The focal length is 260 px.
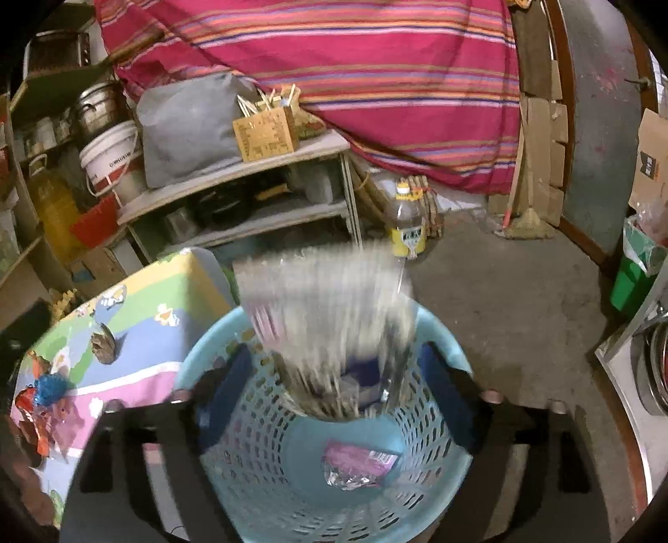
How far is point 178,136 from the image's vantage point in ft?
1.994

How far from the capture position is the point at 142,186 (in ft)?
2.641

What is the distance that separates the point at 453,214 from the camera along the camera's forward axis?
129.8 centimetres

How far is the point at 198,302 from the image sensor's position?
363mm

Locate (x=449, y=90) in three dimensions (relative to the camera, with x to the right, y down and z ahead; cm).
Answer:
(48.6, -78.4, 80.6)

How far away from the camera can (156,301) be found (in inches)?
13.07

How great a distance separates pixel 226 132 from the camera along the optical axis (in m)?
0.622

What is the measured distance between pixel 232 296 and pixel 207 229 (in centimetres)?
40.2

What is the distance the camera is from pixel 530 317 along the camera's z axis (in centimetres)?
73.8

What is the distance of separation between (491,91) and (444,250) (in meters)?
0.833

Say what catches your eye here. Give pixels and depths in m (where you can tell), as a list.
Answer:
- light blue perforated basket (317, 472)
- green bin (635, 276)
- pink wrapper (359, 460)
- plastic bottle (407, 226): 0.960 m
- brown scrap (105, 343)
- blurred clear wrapper (326, 318)

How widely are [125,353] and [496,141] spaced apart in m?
1.514

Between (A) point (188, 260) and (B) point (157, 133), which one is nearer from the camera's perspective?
(A) point (188, 260)

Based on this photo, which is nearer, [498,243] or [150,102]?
[150,102]

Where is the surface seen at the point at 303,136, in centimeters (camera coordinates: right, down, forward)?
(-10.1, -44.6, 74.4)

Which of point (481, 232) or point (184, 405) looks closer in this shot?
point (184, 405)

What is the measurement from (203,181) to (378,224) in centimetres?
71.8

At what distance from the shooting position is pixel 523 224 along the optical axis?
1.049 meters
